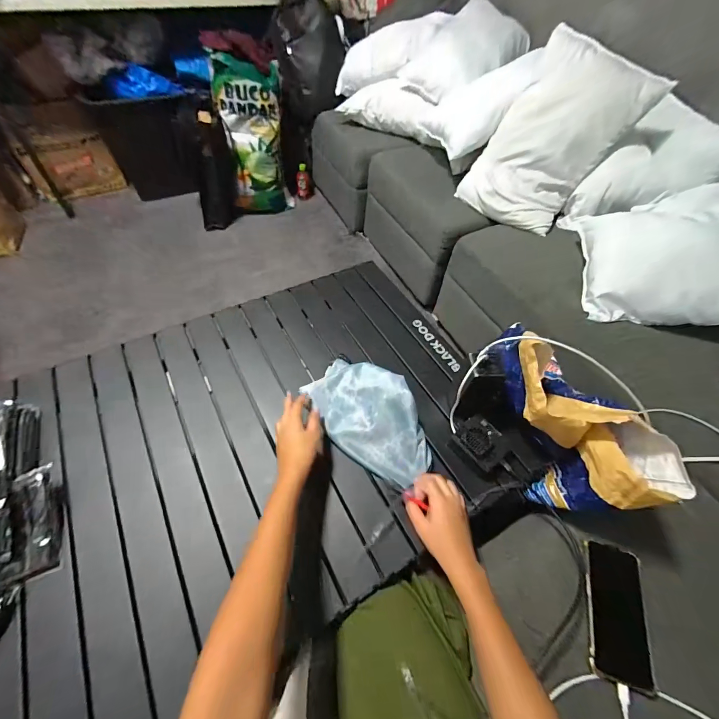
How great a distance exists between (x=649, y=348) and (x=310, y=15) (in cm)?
173.8

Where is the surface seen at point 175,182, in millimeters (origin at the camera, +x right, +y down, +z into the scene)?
(-1009, -971, 1835)

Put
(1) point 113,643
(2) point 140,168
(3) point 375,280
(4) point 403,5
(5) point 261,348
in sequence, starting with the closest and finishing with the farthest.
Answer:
1. (1) point 113,643
2. (5) point 261,348
3. (3) point 375,280
4. (4) point 403,5
5. (2) point 140,168

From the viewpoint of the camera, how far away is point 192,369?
64.2cm

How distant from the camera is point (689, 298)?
2.481 ft

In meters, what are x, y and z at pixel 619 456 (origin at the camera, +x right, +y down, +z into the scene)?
(0.361, 0.135, 0.465)

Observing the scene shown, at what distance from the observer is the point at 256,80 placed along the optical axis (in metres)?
1.344

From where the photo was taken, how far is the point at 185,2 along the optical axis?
1.257 metres

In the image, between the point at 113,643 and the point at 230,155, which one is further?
the point at 230,155

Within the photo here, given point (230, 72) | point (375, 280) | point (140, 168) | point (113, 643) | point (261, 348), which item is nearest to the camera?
point (113, 643)

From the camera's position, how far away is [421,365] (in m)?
0.692

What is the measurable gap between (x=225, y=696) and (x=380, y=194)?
4.890 feet

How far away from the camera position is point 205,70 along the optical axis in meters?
1.454

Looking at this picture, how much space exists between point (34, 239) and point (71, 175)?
40.2cm

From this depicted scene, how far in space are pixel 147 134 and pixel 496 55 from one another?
1598 millimetres

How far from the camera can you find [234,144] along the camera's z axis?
1.448m

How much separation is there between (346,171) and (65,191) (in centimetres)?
142.2

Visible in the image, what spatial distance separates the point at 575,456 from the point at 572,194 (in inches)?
33.77

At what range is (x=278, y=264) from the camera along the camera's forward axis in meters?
1.646

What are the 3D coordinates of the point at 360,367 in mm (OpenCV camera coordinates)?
(1, 15, 620)

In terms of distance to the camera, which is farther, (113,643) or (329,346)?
(329,346)

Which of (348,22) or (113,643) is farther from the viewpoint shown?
(348,22)

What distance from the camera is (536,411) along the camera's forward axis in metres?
0.490
